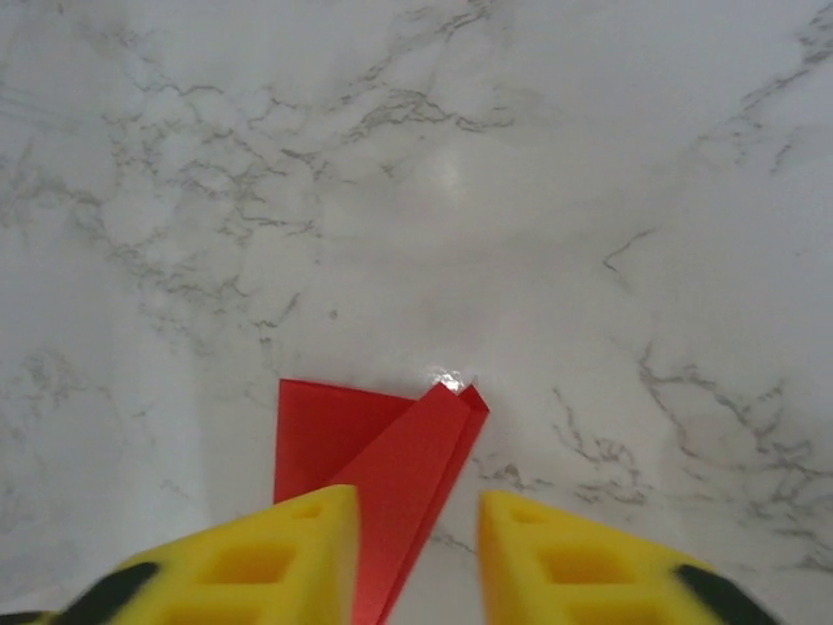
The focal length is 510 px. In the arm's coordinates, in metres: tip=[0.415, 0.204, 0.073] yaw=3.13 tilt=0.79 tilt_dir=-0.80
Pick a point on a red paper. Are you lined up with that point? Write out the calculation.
Red paper: at (397, 448)
Spot straight below the gripper: (543, 465)
Offset right in the image ≈ -0.045 m
Offset up in the image ≈ 0.001 m
Image right, in the arm's axes = (cos(yaw), sin(yaw)) = (cos(3.13), sin(3.13)) = (-1.000, 0.012)
Image up, in the arm's axes = (-sin(yaw), cos(yaw)) = (-0.012, -1.000)
Move = offset right × image right + offset up × image up = -0.045 × (-1.000, 0.012) + 0.001 × (-0.012, -1.000) = (0.045, -0.002) m
Goal = tip + move = (0.415, 0.204) + (0.045, -0.002) = (0.460, 0.202) m
Length of the move = √(0.045² + (-0.002)²) = 0.045 m
Lined up (within 0.02 m)? 0.045 ≥ 0.02, so no
